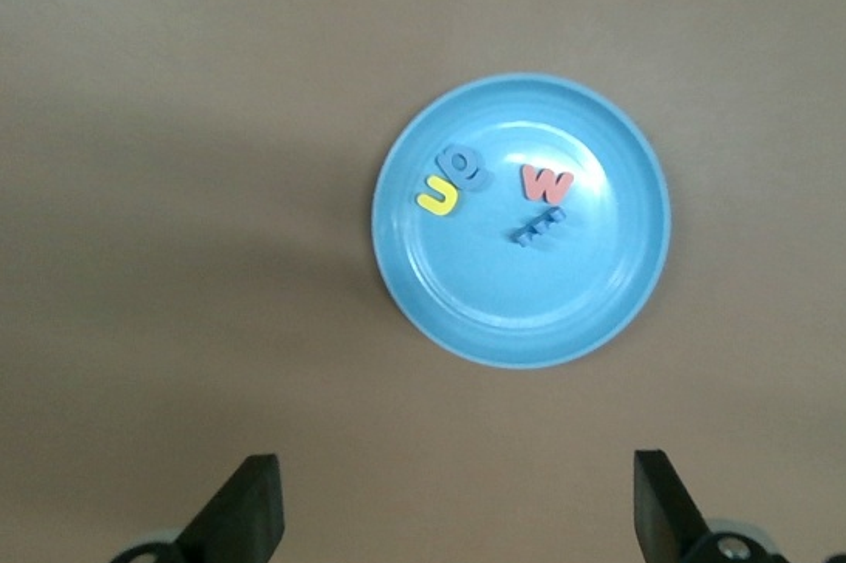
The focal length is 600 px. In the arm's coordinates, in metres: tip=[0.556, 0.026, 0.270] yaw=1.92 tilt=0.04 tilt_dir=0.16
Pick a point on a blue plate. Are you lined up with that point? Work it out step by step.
Blue plate: pixel (517, 279)
Spot straight below the gripper: (482, 268)
Gap right in the image ~ 0.025 m
Gap up in the image ~ -0.008 m
Image right, in the arm's axes = (cos(yaw), sin(yaw)) = (cos(1.92), sin(1.92)) = (-0.342, 0.940)
Image up, in the arm's axes = (-sin(yaw), cos(yaw)) = (-0.940, -0.342)
Move = gap right * image right + gap up * image up = 0.025 * (-0.342, 0.940) + (-0.008) * (-0.940, -0.342) = (-0.001, 0.026) m
Goal = tip + move = (0.556, 0.026) + (-0.001, 0.026) = (0.555, 0.052) m
Length of the move = sqrt((-0.001)**2 + 0.026**2) = 0.026 m
Lined up (within 0.02 m)? 0.026 >= 0.02, so no
